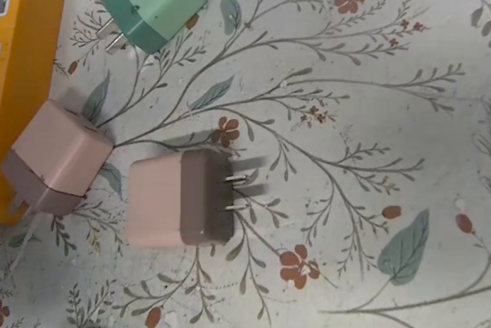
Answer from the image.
gripper opening for the bare pink socket at (60, 145): 2 inches.
the bare pink socket at (60, 145) depth estimate: 10 inches.
